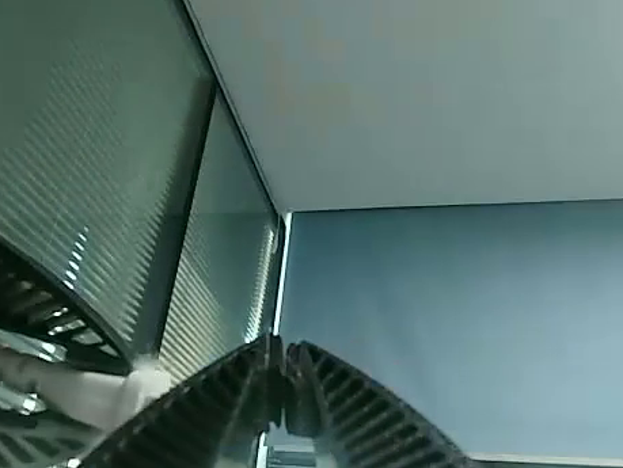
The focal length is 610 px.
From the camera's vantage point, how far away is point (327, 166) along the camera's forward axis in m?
2.15

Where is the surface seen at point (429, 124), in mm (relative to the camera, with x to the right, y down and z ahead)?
(374, -347, 1944)

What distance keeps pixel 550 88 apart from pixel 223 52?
3.100 ft

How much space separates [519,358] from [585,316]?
0.28m

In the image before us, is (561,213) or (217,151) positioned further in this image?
(561,213)

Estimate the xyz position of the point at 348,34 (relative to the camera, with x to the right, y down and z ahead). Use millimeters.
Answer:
(98, -534, 1661)

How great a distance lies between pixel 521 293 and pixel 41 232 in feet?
5.41

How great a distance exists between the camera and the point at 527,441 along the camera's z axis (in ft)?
6.55

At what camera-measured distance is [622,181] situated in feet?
7.01

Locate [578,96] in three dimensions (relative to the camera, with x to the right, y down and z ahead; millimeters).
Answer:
(785, -402, 1809)

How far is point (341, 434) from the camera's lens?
0.327ft

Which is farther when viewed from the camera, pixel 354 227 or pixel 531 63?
pixel 354 227

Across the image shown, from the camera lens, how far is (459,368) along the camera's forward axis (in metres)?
2.12

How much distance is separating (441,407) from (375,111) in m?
1.02

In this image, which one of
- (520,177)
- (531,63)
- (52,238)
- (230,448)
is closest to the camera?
(230,448)

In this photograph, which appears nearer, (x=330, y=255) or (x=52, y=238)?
(x=52, y=238)

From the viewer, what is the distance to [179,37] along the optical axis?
1653 millimetres

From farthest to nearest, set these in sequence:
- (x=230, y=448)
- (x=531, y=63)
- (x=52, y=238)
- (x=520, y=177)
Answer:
(x=520, y=177)
(x=531, y=63)
(x=52, y=238)
(x=230, y=448)

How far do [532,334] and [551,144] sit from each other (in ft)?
2.16

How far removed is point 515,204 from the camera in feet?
7.70

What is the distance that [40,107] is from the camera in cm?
116.9

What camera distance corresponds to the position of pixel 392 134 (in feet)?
6.54

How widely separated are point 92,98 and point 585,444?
1.79m
